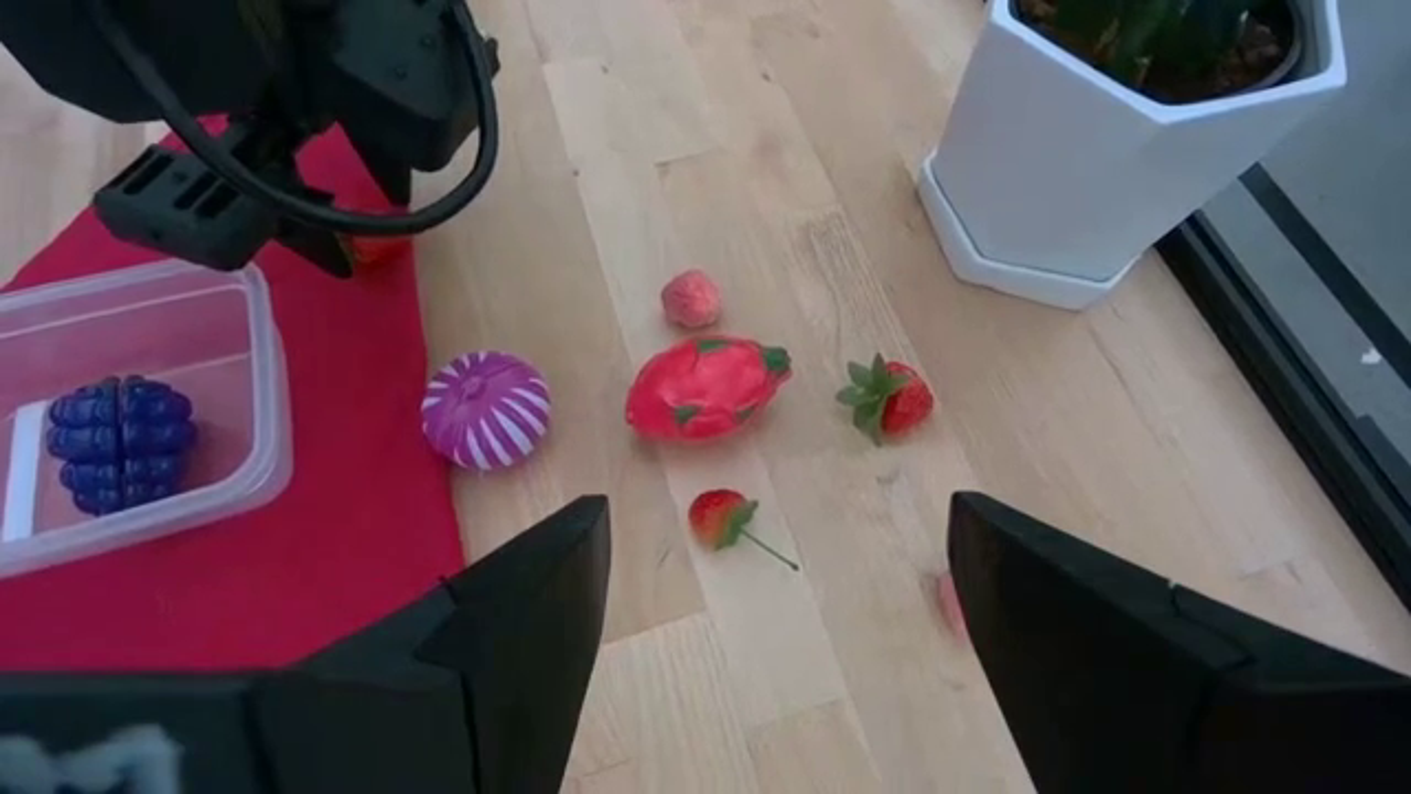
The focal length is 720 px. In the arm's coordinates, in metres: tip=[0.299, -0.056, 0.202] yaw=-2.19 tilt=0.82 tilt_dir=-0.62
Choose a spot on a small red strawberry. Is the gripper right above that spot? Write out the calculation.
Small red strawberry: at (889, 398)
Going straight down, the gripper lands at: (734, 672)
Error right in the picture ≈ 0.072 m
Error up in the picture ≈ 0.116 m
Picture right, in the arm's axes = (cos(yaw), sin(yaw)) = (cos(-2.19), sin(-2.19)) = (-0.580, -0.814)
Picture up, in the arm's axes = (-sin(yaw), cos(yaw)) = (0.814, -0.580)
Move = error right × picture right + error up × picture up = 0.072 × (-0.580, -0.814) + 0.116 × (0.814, -0.580) = (0.053, -0.126) m
Target = tip + move = (0.299, -0.056) + (0.053, -0.126) = (0.352, -0.182) m
Distance to move = √(0.053² + (-0.126)²) = 0.137 m
Lined up (within 0.02 m)? 0.137 ≥ 0.02, so no
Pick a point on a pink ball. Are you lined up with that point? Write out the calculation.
Pink ball: at (688, 294)
Going straight down, the gripper lands at: (734, 672)
Error right in the picture ≈ -0.020 m
Error up in the picture ≈ 0.173 m
Picture right, in the arm's axes = (cos(yaw), sin(yaw)) = (cos(-2.19), sin(-2.19)) = (-0.580, -0.814)
Picture up, in the arm's axes = (-sin(yaw), cos(yaw)) = (0.814, -0.580)
Move = error right × picture right + error up × picture up = -0.020 × (-0.580, -0.814) + 0.173 × (0.814, -0.580) = (0.152, -0.084) m
Target = tip + move = (0.299, -0.056) + (0.152, -0.084) = (0.451, -0.140) m
Distance to move = √(0.152² + (-0.084)²) = 0.174 m
Lined up (within 0.02 m)? 0.174 ≥ 0.02, so no
